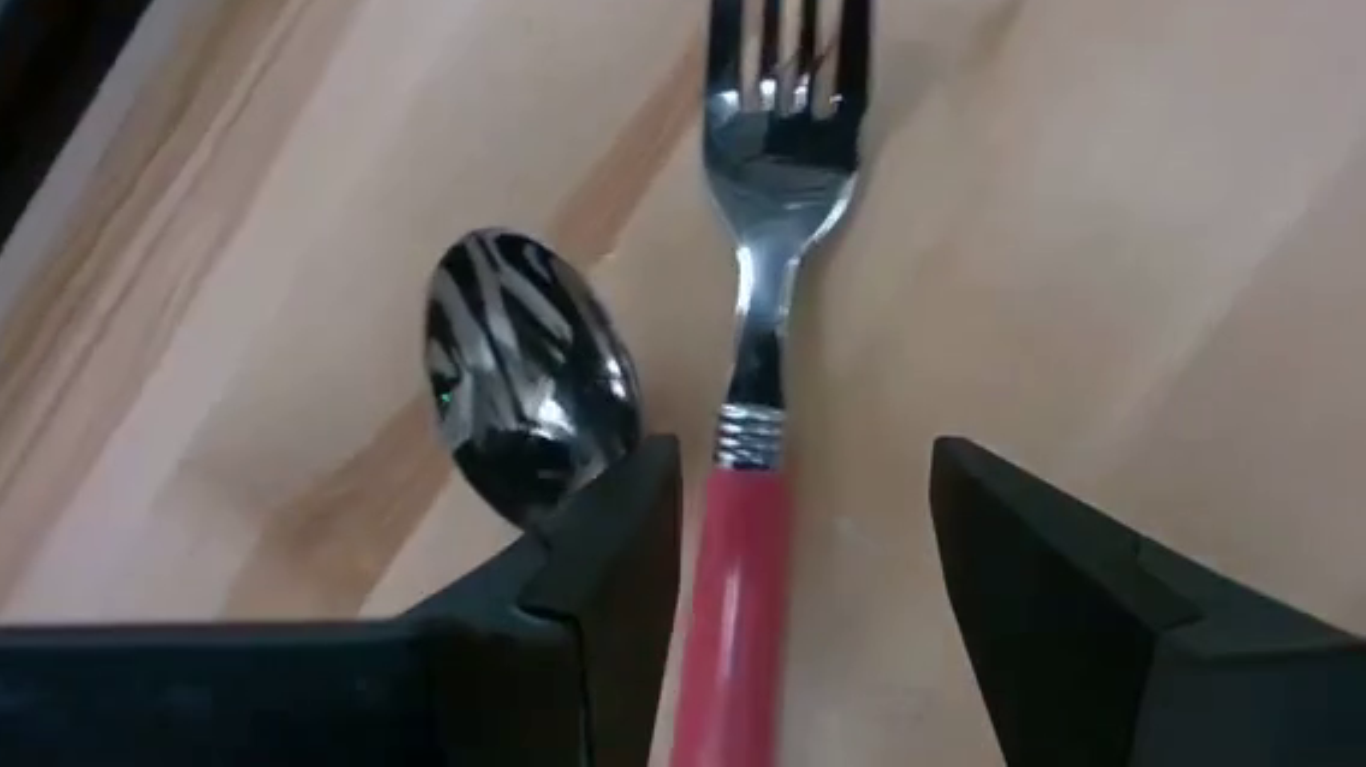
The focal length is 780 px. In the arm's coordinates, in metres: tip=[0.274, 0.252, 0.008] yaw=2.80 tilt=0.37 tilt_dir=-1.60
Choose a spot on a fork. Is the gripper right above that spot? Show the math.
Fork: pixel (763, 263)
Where the gripper would land: (832, 453)
Error right in the image ≈ -0.010 m
Error up in the image ≈ 0.031 m
Image right, in the arm's axes = (cos(yaw), sin(yaw)) = (cos(2.80), sin(2.80)) = (-0.942, 0.335)
Image up, in the arm's axes = (-sin(yaw), cos(yaw)) = (-0.335, -0.942)
Move = error right × image right + error up × image up = -0.010 × (-0.942, 0.335) + 0.031 × (-0.335, -0.942) = (-0.001, -0.033) m
Goal = tip + move = (0.274, 0.252) + (-0.001, -0.033) = (0.273, 0.219) m
Length of the move = √((-0.001)² + (-0.033)²) = 0.033 m
Lined up (within 0.02 m)? 0.033 ≥ 0.02, so no
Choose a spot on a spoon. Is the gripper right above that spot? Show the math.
Spoon: pixel (530, 371)
Where the gripper would land: (832, 453)
Error right in the image ≈ -0.045 m
Error up in the image ≈ 0.015 m
Image right, in the arm's axes = (cos(yaw), sin(yaw)) = (cos(2.80), sin(2.80)) = (-0.942, 0.335)
Image up, in the arm's axes = (-sin(yaw), cos(yaw)) = (-0.335, -0.942)
Move = error right × image right + error up × image up = -0.045 × (-0.942, 0.335) + 0.015 × (-0.335, -0.942) = (0.037, -0.029) m
Goal = tip + move = (0.274, 0.252) + (0.037, -0.029) = (0.311, 0.223) m
Length of the move = √(0.037² + (-0.029)²) = 0.047 m
Lined up (within 0.02 m)? 0.047 ≥ 0.02, so no
